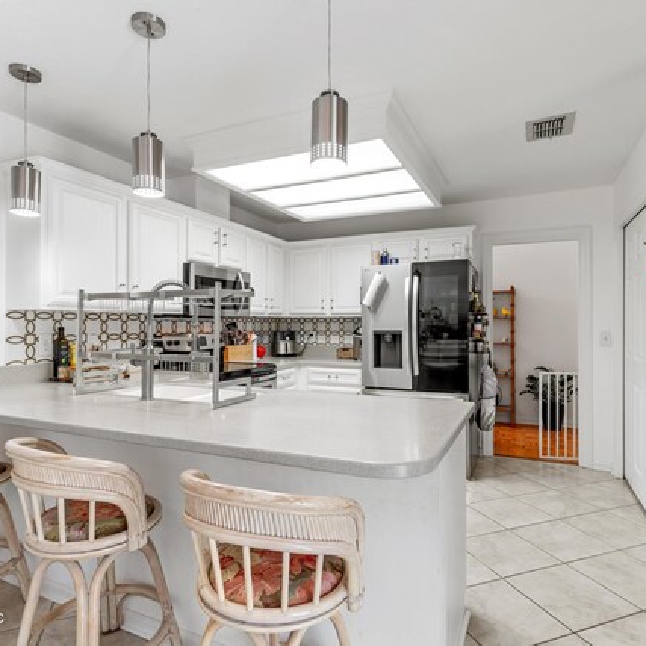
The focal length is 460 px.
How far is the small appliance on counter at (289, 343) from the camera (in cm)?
500.0
